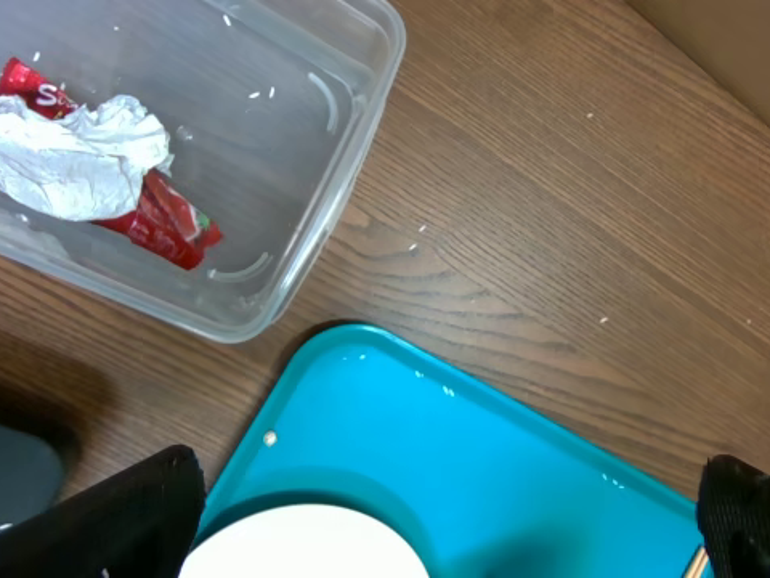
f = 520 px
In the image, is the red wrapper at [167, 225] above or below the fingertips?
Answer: The red wrapper at [167, 225] appears above the fingertips in the image.
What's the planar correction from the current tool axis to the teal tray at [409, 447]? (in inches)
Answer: In gripper coordinates, pointing the fingers straight at the teal tray at [409, 447] calls for a shift of 1.2 in to the left and 7.5 in down.
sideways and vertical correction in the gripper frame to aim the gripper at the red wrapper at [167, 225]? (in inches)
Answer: The in-plane displacement from the gripper axis to the red wrapper at [167, 225] amounts to 6.4 in to the left and 1.0 in down.
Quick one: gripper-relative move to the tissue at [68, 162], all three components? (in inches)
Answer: 7.7 in to the left, 0.6 in up and 7.6 in forward, gripper frame.
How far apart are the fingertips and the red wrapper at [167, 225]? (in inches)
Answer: Roughly 10.6 in.
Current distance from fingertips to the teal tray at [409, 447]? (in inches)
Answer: Something like 11.4 in.
